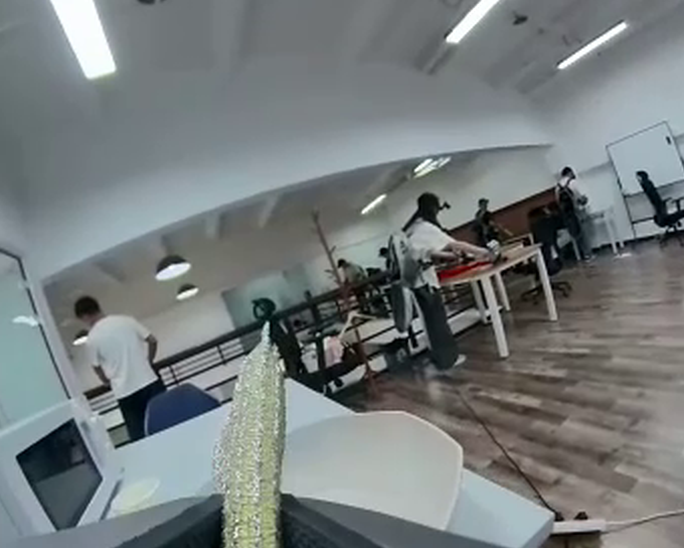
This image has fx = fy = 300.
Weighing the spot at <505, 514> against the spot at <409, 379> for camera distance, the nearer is the spot at <505, 514>.
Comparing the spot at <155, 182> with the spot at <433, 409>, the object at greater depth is the spot at <155, 182>.
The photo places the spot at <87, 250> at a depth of 208 centimeters.
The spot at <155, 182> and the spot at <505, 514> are 304 centimeters apart.
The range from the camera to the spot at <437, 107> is 391 centimeters.
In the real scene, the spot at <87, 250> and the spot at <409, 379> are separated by 310 centimeters, point to point.
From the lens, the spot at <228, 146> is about 277 centimeters away.
